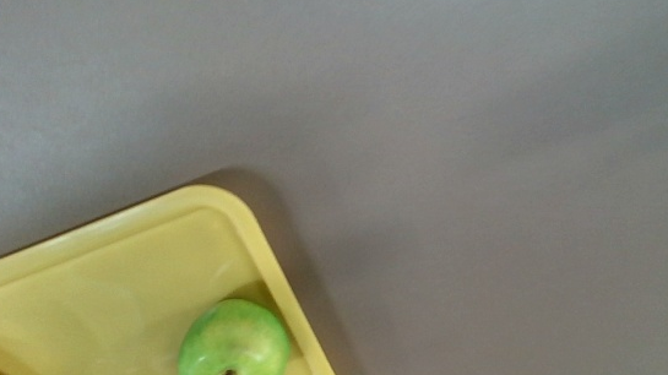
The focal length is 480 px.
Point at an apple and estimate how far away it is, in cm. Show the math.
Position in the image: (234, 354)
Opposite edges: (183, 339), (283, 372)
Apparent size = √((283 - 183)² + (372 - 339)²) = 105 px
Actual size ≈ 7.4 cm
Distance from the camera = focal length · actual size / apparent size = 480 · 7.4 / 105 = 33.8 cm
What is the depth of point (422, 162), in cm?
35.1
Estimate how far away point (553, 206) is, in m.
0.375
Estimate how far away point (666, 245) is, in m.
0.400
